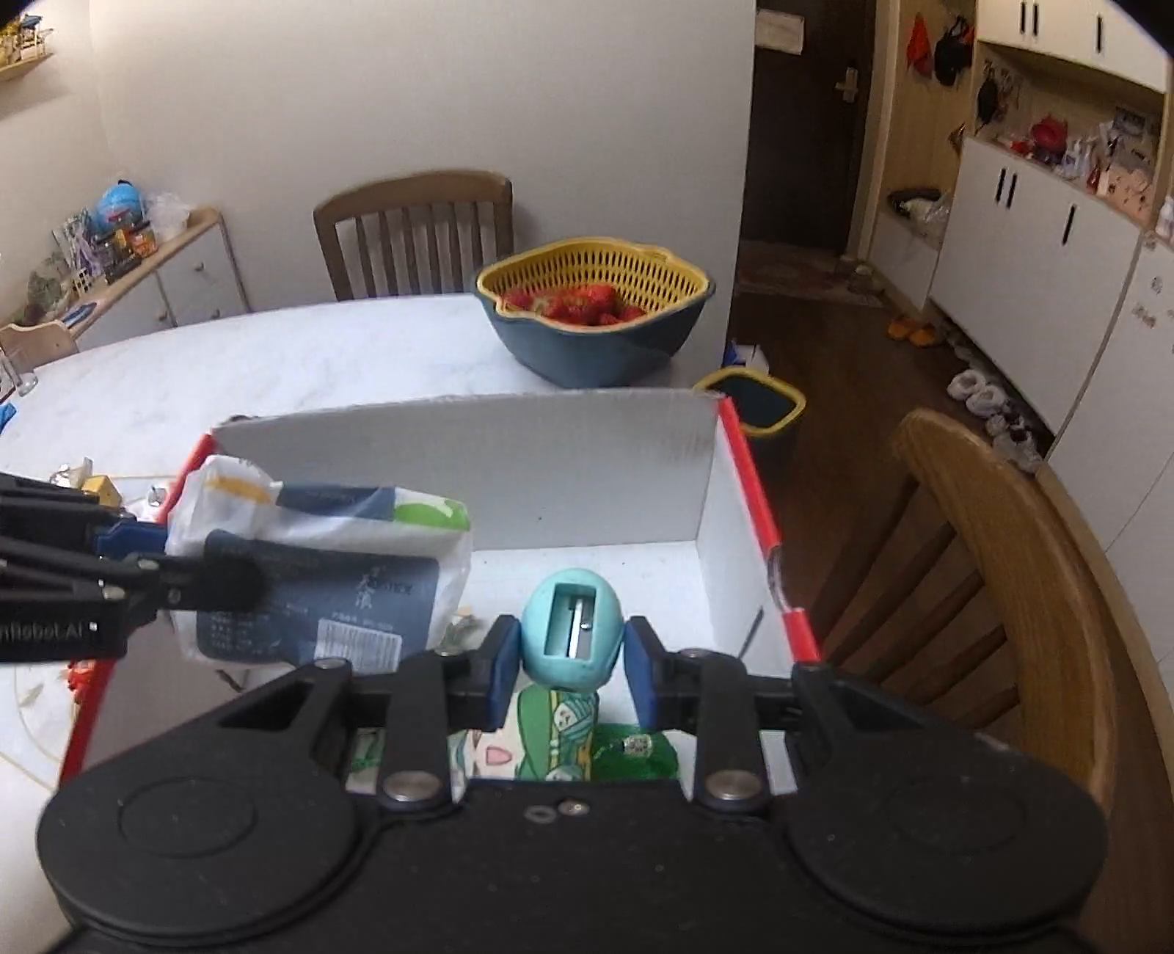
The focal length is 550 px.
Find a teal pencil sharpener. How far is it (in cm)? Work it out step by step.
Pixel: (572, 621)
Edges: (561, 689), (581, 569)
Span in the image = √((581 − 561)² + (689 − 569)²) = 122 px
Physical span ≈ 3.1 cm
Depth = focal length × physical span ÷ span in the image = 550 × 3.1 ÷ 122 = 14.0 cm
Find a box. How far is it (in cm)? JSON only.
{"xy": [642, 488], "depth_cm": 30.0}
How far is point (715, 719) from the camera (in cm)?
7.4
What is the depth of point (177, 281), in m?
0.939
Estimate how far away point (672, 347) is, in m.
0.433
